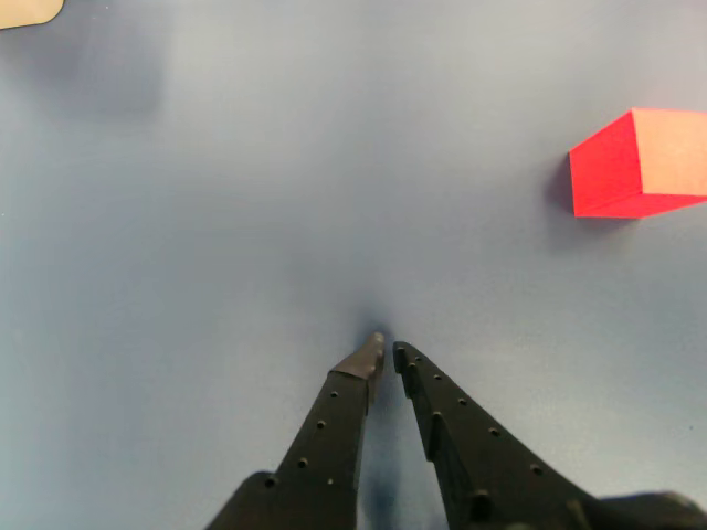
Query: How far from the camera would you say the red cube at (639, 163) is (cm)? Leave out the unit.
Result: 12.1
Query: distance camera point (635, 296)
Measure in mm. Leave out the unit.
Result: 151
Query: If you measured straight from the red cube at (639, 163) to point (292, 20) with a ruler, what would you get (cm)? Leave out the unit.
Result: 15.4
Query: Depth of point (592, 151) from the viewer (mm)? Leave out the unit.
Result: 144
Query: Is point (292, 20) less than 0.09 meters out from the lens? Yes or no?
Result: No
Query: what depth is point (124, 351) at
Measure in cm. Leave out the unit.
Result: 16.3
